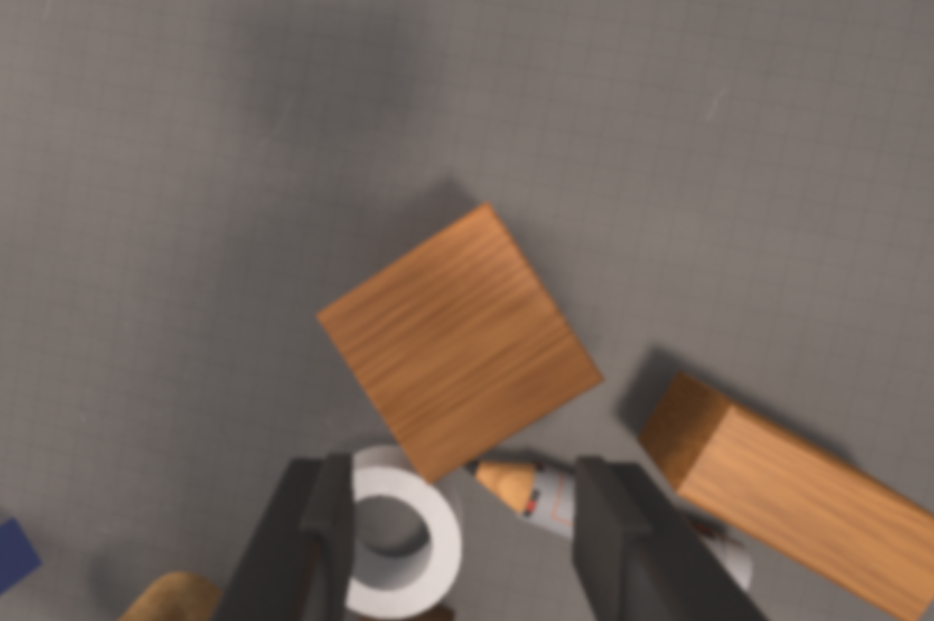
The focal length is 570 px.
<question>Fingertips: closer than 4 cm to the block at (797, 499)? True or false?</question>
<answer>false</answer>
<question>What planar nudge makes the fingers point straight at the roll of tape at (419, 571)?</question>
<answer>1.0 cm left, 5.0 cm down</answer>
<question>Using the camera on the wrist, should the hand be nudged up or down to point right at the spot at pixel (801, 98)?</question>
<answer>up</answer>
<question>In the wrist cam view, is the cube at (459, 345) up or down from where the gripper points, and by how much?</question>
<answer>3.5 cm up</answer>
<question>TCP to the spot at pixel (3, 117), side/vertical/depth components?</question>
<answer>16.6 cm left, 10.2 cm up, 8.9 cm forward</answer>
